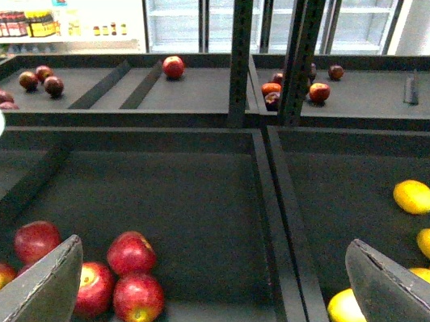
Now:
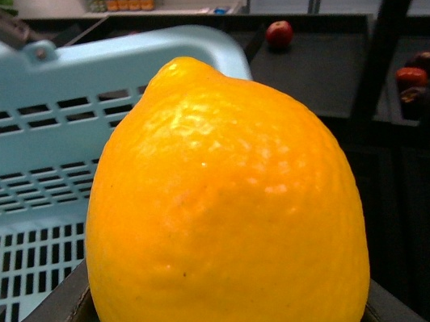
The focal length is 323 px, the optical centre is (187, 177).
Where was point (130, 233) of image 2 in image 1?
out of view
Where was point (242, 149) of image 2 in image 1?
out of view
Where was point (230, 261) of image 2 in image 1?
out of view
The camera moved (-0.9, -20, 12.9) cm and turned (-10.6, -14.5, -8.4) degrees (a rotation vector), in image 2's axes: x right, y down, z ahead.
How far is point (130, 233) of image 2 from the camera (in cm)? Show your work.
In image 1: out of view, so can't triangulate
Depth ≈ 6.2 cm
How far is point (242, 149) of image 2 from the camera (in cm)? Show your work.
In image 1: out of view, so can't triangulate
Depth ≈ 6.1 cm
